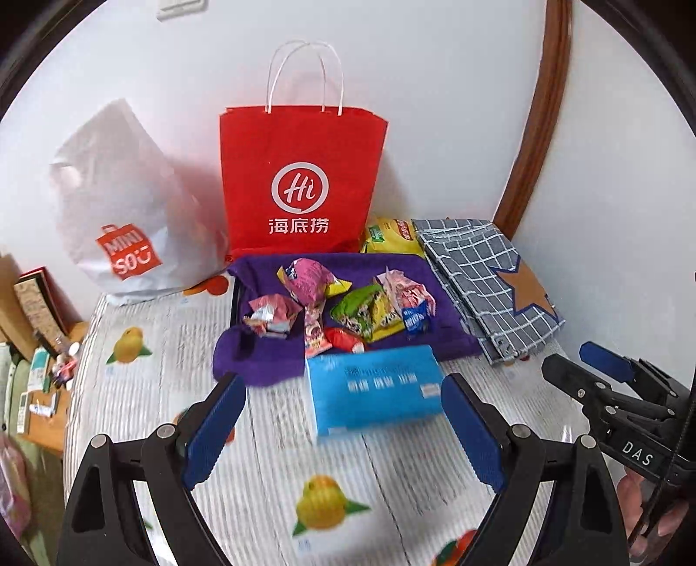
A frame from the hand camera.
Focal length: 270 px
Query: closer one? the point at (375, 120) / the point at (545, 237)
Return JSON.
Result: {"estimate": "point at (375, 120)"}
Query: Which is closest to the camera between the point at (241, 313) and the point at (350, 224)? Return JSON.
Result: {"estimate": "point at (241, 313)"}
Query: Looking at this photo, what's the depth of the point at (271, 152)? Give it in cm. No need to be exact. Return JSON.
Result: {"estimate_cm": 31}
